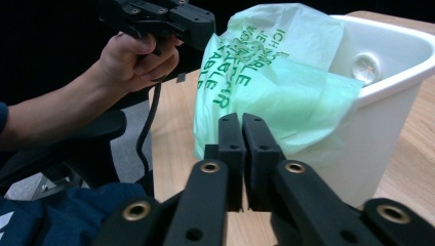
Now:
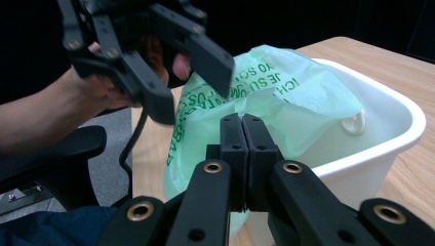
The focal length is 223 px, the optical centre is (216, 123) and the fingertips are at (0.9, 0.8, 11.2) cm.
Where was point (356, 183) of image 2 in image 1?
[367, 123]
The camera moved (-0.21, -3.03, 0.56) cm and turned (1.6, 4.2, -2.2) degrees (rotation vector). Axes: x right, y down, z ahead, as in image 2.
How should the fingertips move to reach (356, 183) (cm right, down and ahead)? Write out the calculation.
In image 1: (367, 123)
Lens distortion: small
Corrected for the turn = (367, 123) rotated by (-1.6, -4.2, 2.2) degrees = (344, 134)
Parallax in y = 134 - 183 = -49 px
Pixels from centre = 134 - 123 = 11 px
Depth = (focal length · move down - pixels from centre · move ahead) / parallax = (223 · (-3.03) - 11 · 0.56) / (-49) = (-675.69 - 6.16) / (-49) = -681.85 / (-49) = 13.9 cm
Right of the camera = (x - centre x) · depth / focal length = (356 - 216) · 13.9 / 223 = 8.7 cm
Down from the camera = (y - centre y) · depth / focal length = (183 - 123) · 13.9 / 223 = 3.7 cm
Offset = (right, down, depth) - fingertips = (8.7, 3.7, 13.9) - (0.9, 0.8, 11.2) = (7.8, 2.9, 2.7) cm
Between the fingers? no
